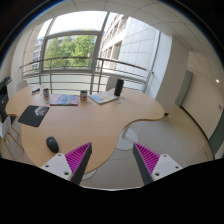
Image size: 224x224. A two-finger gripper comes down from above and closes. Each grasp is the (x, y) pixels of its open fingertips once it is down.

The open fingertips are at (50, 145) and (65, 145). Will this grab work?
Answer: No

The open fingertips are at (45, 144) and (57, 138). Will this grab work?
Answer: Yes

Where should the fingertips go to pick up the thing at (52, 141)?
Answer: [[46, 148], [58, 142]]

